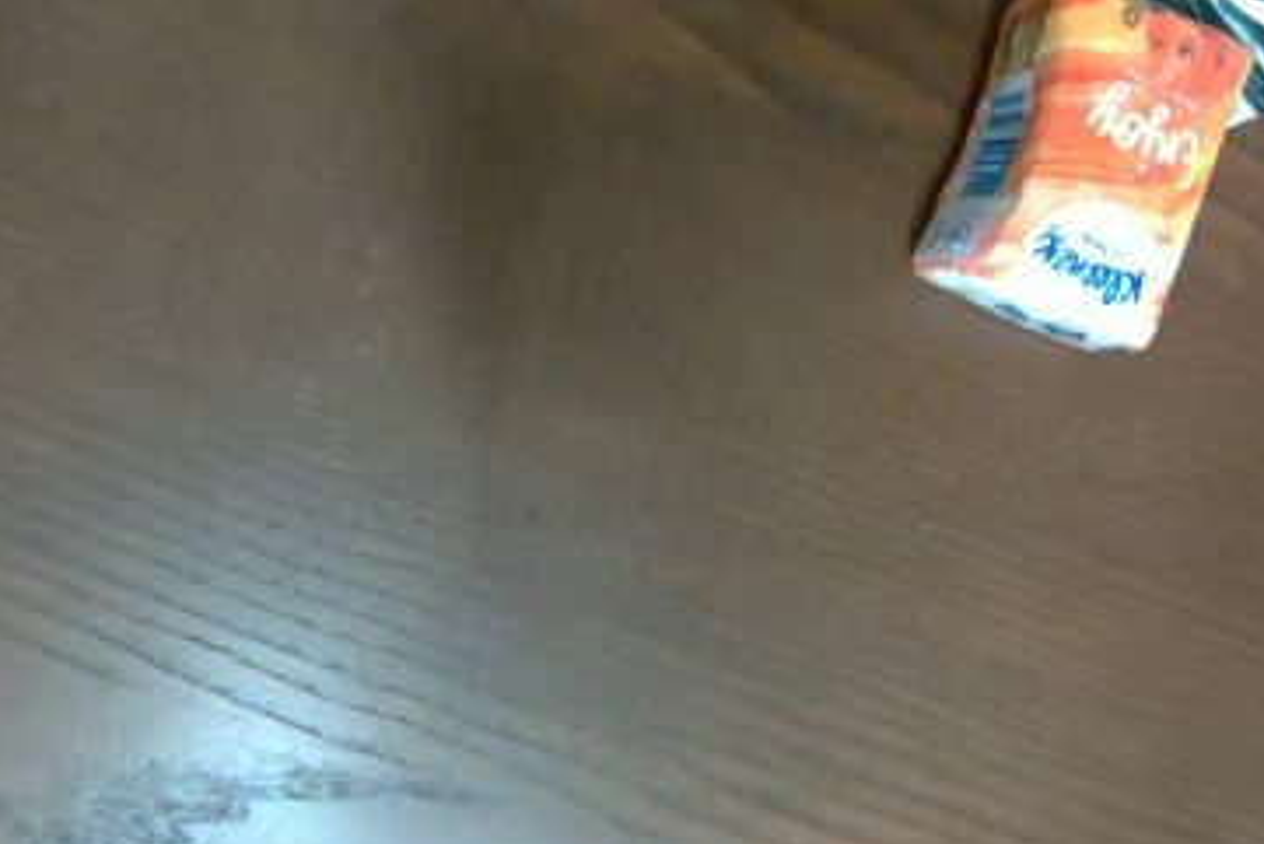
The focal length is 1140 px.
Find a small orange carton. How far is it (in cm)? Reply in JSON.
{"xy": [1059, 236], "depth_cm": 25.1}
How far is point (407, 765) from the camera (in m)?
0.279
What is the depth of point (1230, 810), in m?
0.317
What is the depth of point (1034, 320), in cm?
26.9
